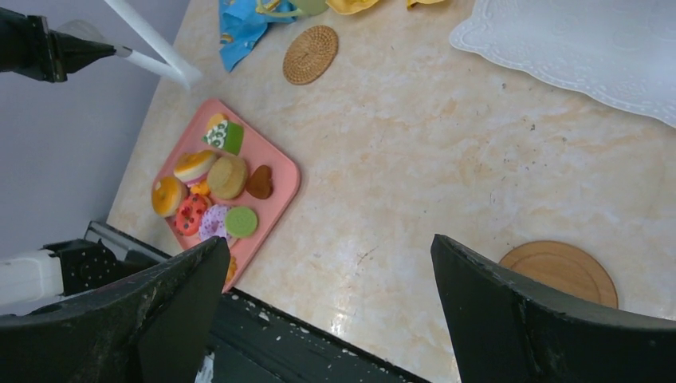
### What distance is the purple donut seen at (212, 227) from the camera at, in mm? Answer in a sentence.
In this image, the depth of the purple donut seen at (212, 227) is roughly 497 millimeters.

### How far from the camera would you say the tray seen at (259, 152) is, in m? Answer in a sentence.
From the lens, the tray seen at (259, 152) is about 0.522 meters away.

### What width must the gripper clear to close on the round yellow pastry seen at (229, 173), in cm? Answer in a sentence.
For the round yellow pastry seen at (229, 173), the width is 6.3 centimeters.

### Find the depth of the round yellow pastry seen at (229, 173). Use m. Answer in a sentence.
The camera is separated from the round yellow pastry seen at (229, 173) by 0.490 meters.

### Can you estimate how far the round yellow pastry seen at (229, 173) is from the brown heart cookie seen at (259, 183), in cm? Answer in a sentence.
A straight line from the brown heart cookie seen at (259, 183) to the round yellow pastry seen at (229, 173) would be 4.5 centimeters long.

